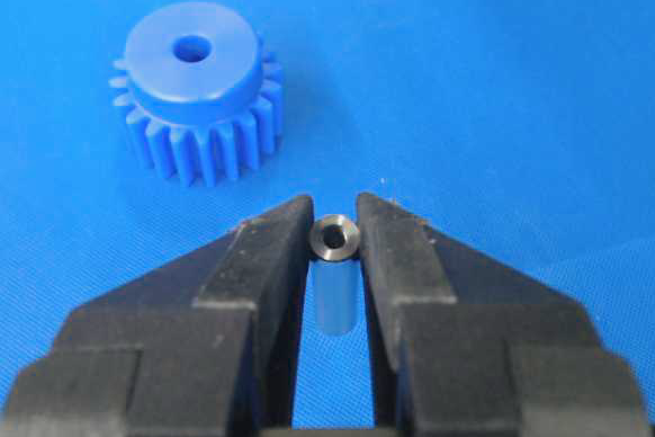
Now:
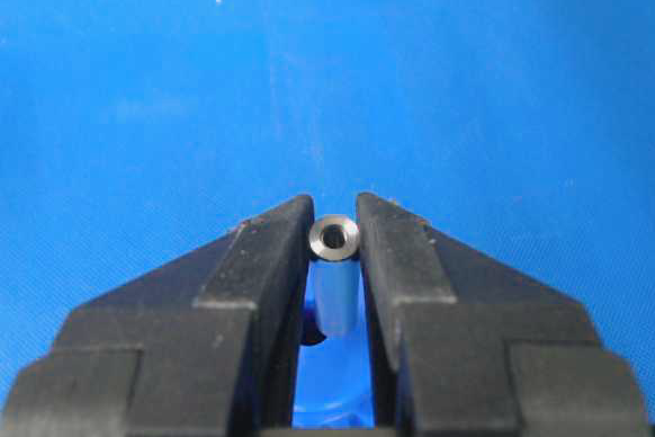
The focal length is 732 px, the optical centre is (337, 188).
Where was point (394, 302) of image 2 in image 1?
on the gripper
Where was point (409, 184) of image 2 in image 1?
out of view
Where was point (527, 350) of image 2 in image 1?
on the gripper
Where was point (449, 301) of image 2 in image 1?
on the gripper
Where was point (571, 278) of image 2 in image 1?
[419, 50]
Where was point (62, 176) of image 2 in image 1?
[0, 11]
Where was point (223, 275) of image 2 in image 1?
on the gripper
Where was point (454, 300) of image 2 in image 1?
on the gripper
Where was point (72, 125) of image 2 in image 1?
out of view
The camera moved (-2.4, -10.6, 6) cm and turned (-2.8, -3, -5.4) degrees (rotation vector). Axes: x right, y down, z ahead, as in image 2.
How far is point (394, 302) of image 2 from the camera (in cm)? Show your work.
In image 1: it moves with the camera, so can't triangulate
Depth ≈ 9.7 cm
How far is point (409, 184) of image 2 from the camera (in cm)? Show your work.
In image 1: out of view, so can't triangulate
Depth ≈ 28.2 cm
